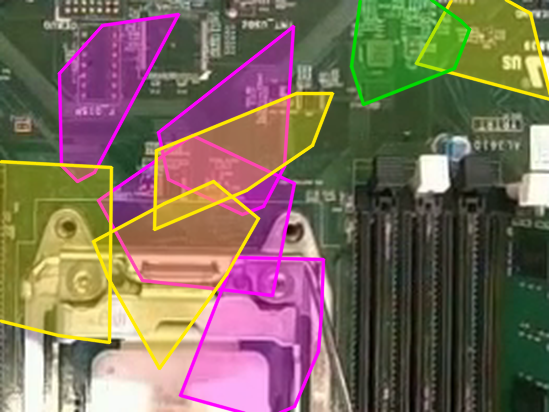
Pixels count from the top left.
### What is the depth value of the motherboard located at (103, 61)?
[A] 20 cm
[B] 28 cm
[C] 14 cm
A

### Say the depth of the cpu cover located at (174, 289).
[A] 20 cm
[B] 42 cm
A

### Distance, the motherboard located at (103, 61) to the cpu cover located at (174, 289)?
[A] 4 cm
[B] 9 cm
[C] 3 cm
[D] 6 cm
D

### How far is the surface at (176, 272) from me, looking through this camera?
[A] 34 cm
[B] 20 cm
B

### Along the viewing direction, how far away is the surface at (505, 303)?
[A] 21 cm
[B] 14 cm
A

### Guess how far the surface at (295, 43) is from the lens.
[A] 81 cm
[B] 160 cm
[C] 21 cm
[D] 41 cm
C

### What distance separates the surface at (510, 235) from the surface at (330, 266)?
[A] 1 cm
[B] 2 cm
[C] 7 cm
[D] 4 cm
D

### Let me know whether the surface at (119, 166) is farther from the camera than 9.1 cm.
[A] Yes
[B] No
A

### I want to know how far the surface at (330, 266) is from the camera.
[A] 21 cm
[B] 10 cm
A

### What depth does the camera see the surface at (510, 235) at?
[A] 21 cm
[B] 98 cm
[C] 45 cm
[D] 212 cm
A

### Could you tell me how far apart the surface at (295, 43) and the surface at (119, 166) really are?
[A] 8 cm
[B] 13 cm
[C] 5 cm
C

